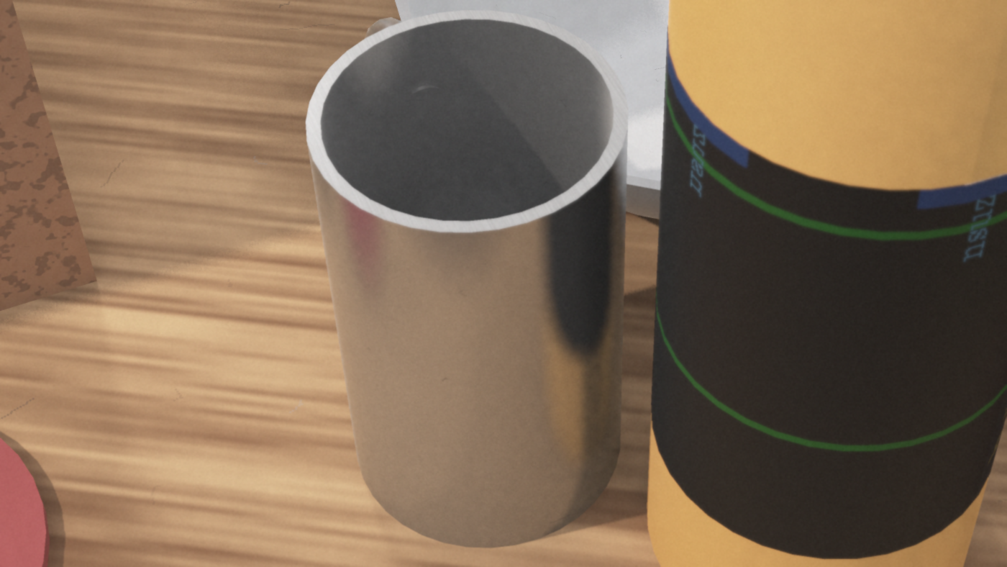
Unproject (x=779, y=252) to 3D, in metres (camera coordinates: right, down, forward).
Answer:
(0.048, -0.005, 0.318)

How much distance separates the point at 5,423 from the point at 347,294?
4.96 inches

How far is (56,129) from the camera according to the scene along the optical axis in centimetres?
53.4

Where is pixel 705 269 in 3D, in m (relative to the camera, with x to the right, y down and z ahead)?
(0.037, -0.003, 0.337)

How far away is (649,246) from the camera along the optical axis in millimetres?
496

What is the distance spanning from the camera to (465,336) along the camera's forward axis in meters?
0.374

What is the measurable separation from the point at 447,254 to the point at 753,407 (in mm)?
66

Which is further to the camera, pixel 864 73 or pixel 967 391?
pixel 967 391

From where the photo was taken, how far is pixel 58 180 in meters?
0.464

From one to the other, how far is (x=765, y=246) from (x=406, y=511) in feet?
0.478

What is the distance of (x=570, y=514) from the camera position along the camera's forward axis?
1.425 feet

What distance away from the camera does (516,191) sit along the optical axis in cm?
43.0

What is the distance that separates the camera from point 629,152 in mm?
514

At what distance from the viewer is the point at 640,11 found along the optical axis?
55.4cm

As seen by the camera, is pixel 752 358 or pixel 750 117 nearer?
pixel 750 117

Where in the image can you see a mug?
(483, 304)

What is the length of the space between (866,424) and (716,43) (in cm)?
8.9

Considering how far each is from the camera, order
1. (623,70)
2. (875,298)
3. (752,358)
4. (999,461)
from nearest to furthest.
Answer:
(875,298) < (752,358) < (999,461) < (623,70)
